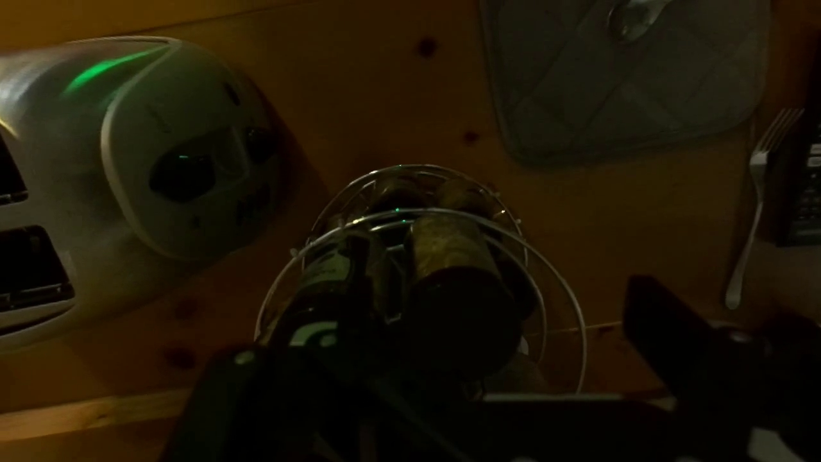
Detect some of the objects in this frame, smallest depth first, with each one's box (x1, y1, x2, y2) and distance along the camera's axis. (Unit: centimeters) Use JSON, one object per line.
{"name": "dark glass bottle", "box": [402, 215, 521, 381], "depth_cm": 17.6}
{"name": "dark glass bottle", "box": [269, 233, 375, 350], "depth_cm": 19.1}
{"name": "silver toaster", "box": [0, 37, 282, 351], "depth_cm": 21.6}
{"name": "dark glass bottle", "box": [368, 175, 431, 248], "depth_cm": 30.7}
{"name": "dark glass bottle", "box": [436, 178, 493, 220], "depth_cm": 33.4}
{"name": "gray quilted pot holder", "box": [481, 0, 770, 164], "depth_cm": 37.2}
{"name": "metal fork", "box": [725, 108, 804, 309], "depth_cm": 39.5}

